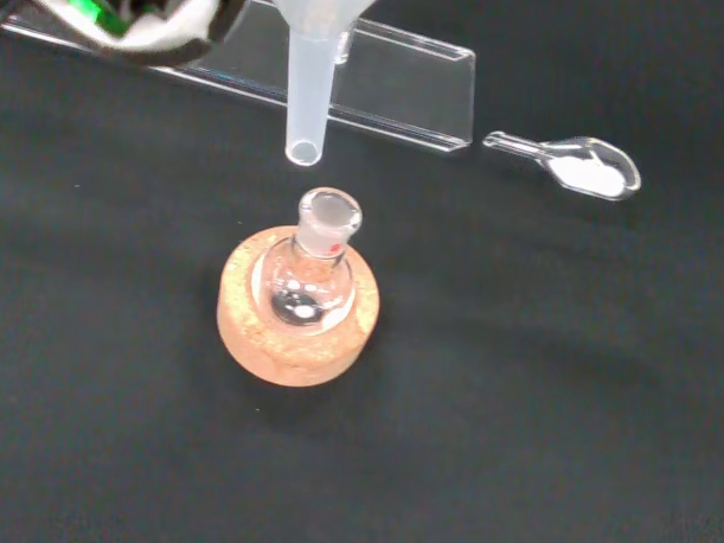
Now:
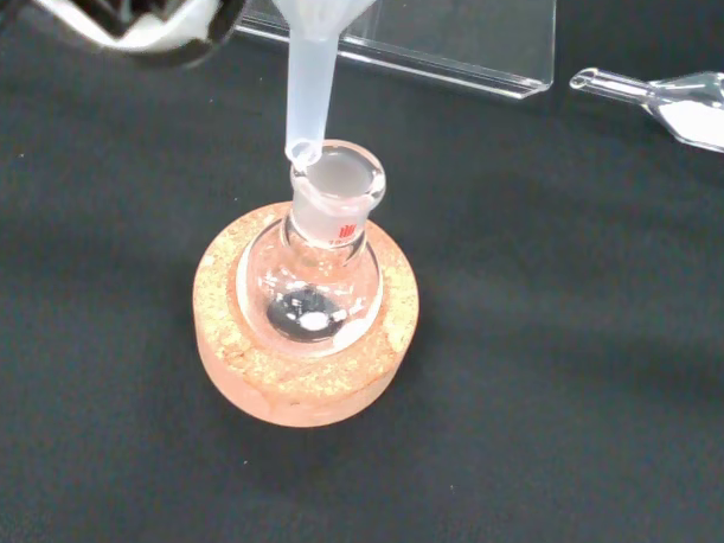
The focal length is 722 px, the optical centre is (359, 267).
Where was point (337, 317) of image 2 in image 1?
[322, 308]
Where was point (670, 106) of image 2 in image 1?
[555, 161]
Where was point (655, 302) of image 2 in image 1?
[543, 303]
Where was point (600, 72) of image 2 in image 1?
[505, 135]
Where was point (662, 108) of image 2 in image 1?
[551, 162]
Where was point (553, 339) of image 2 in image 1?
[471, 328]
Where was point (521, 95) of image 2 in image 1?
[449, 149]
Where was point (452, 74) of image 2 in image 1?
[397, 132]
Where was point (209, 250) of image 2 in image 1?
[229, 260]
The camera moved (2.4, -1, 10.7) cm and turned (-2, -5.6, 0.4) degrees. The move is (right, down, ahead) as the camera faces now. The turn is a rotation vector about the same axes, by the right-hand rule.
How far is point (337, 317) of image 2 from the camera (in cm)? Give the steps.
Match in image 1: (322, 308)
Lens distortion: small
Without the rotation = (322, 308) rotated by (2, 5.6, -0.4) degrees = (393, 283)
Shift in x = 393 - 337 = 56 px
Pixels from centre = 393 - 359 = 34 px
Depth = (focal length × move right - pixels from centre × move ahead) / shift = (722 × 2.4 - 34 × 10.7) / 56 = (1732.8 - 363.8) / 56 = 1369 / 56 = 24.4 cm
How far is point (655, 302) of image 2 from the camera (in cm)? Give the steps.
Match in image 1: (543, 303)
Lens distortion: small
Without the rotation = (543, 303) rotated by (2, 5.6, -0.4) degrees = (620, 277)
Shift in x = 620 - 655 = -35 px
Pixels from centre = 620 - 359 = 261 px
Depth = (focal length × move right - pixels from centre × move ahead) / shift = (722 × 2.4 - 261 × 10.7) / (-35) = (1732.8 - 2792.7) / (-35) = -1059.9 / (-35) = 30.3 cm
